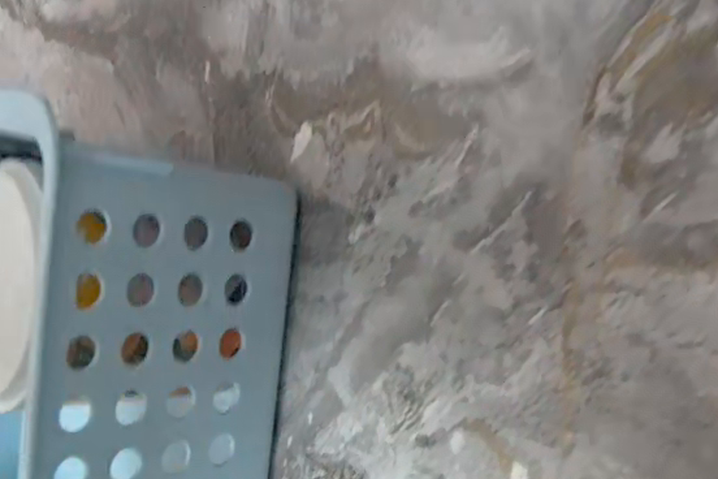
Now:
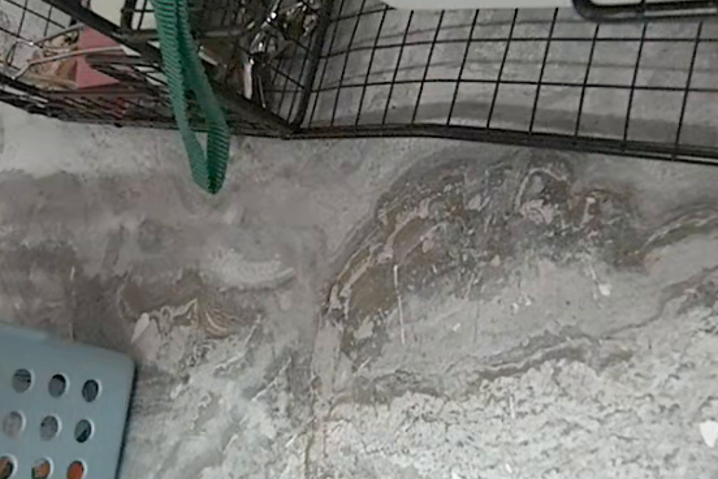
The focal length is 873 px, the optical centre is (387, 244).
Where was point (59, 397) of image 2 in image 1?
[199, 248]
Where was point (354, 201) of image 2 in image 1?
out of view
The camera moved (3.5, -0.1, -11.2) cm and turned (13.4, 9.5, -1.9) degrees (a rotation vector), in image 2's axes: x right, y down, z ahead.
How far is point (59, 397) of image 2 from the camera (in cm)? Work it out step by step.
Match in image 1: (199, 248)
Lens distortion: small, but non-square pixels can throw off triangulation
Depth ~ 34.1 cm
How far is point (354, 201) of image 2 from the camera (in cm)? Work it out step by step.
Match in image 1: out of view, so can't triangulate
Depth ~ 32.0 cm
